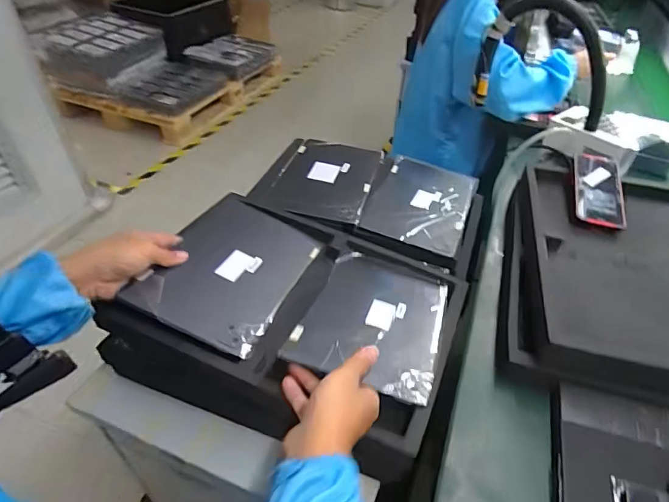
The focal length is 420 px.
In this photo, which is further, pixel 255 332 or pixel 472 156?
pixel 472 156

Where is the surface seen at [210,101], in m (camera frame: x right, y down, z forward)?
(-0.614, -0.757, 2.195)

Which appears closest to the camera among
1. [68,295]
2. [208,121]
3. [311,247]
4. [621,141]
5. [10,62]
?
[68,295]

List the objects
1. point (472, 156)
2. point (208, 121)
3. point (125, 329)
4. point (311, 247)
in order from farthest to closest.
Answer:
point (208, 121), point (472, 156), point (311, 247), point (125, 329)

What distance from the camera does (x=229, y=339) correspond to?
506 mm

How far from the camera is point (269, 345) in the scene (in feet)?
1.699

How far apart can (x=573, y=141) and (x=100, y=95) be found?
1942mm

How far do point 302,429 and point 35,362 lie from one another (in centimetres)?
29.8

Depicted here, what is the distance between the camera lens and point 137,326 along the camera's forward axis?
51.3 cm

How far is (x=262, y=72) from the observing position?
249.1 cm

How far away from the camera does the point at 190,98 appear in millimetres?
2021

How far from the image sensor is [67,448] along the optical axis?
2.757 feet

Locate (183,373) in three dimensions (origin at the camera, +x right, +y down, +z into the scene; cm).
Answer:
(-18.4, 15.2, 54.1)

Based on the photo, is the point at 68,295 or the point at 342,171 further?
the point at 342,171

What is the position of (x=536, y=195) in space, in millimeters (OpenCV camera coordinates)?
(347, -96, 685)

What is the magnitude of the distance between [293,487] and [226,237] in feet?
1.259

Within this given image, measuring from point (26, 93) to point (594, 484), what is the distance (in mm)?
1601

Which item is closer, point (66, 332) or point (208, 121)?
point (66, 332)

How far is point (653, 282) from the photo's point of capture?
54.7cm

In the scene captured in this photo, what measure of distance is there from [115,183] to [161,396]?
1515mm

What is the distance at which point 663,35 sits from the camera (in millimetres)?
1821

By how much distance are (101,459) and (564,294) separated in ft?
2.871

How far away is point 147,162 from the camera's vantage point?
1.978 meters
